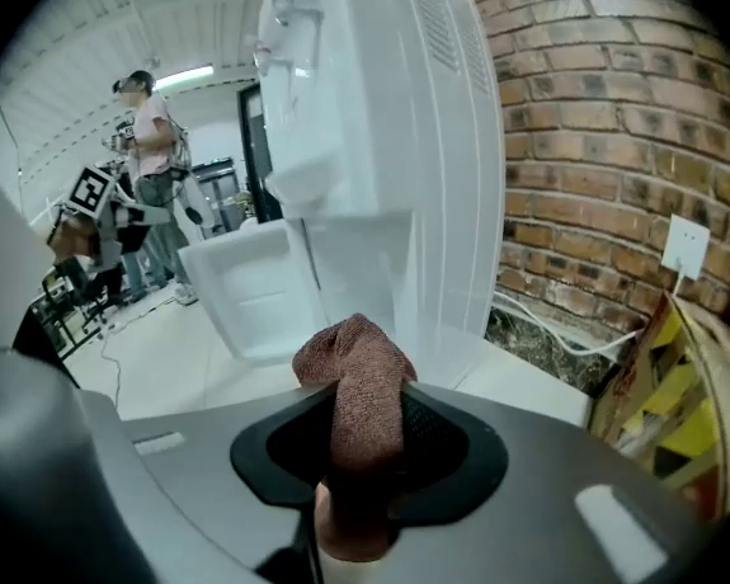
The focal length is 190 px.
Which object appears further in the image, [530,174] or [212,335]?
[212,335]

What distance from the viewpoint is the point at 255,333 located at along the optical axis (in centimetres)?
50.4

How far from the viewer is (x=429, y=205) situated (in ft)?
0.50

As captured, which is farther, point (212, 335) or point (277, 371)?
point (212, 335)

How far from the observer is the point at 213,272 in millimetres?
389

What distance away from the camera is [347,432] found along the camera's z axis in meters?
0.08

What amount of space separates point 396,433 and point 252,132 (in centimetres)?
112.0

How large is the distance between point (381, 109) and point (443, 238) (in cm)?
12.7

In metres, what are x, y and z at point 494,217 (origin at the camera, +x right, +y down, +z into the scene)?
(0.196, -0.112, 0.245)

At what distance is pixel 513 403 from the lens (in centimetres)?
33.1

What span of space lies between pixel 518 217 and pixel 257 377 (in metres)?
0.81

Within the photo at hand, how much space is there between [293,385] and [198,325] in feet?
2.58

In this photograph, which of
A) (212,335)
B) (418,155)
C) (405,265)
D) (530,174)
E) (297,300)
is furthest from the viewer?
(212,335)

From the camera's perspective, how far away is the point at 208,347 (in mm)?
669

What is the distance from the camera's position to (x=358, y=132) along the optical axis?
0.345 feet

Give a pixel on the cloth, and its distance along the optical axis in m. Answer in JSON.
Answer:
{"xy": [359, 386], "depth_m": 0.087}

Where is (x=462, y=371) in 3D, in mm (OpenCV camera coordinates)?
(220, 180, 386)

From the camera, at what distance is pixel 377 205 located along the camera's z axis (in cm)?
12.5
